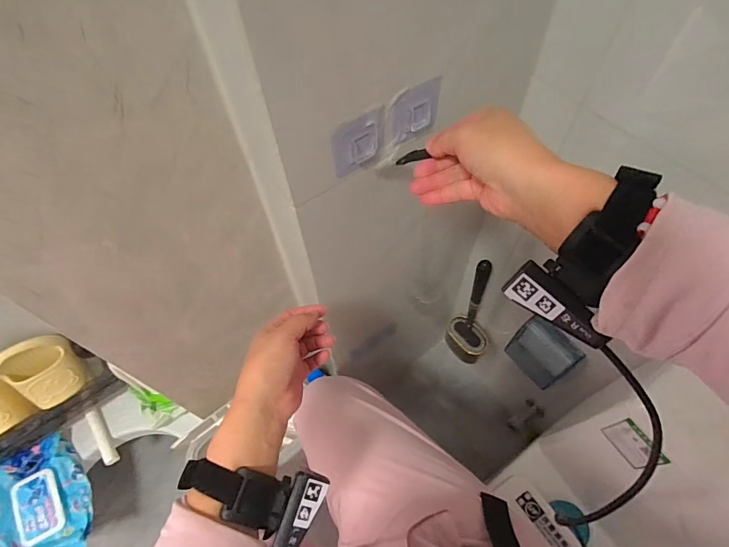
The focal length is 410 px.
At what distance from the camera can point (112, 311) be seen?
45.5 cm

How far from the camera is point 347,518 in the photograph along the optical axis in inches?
18.60

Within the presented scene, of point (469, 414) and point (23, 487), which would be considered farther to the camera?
point (469, 414)

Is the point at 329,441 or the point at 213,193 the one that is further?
the point at 329,441

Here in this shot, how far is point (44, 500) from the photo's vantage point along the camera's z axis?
0.765 meters

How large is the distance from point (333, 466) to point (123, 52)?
47.4 cm

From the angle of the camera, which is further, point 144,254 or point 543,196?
point 144,254

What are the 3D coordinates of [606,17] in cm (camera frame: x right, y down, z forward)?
(22.1, -23.4, 37.5)

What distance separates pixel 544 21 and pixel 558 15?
14 mm

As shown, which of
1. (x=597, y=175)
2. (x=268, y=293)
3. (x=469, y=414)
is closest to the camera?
(x=597, y=175)

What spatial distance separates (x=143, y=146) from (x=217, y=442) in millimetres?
249

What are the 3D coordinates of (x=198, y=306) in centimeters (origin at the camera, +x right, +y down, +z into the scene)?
(-21.4, 4.3, 52.8)

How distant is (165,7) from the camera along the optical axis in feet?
0.946

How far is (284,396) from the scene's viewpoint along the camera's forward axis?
33.7cm

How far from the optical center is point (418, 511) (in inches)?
17.01

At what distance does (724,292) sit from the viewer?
0.199 m

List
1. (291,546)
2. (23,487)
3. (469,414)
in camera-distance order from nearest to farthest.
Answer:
(291,546), (23,487), (469,414)

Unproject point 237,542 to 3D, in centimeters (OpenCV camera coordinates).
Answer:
(-8.5, 18.1, 27.7)

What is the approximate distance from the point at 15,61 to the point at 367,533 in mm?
509

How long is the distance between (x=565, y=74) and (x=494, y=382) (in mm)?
746

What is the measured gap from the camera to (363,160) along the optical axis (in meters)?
0.381

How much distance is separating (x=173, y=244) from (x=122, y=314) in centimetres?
11.0

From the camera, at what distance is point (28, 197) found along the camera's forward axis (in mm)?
321
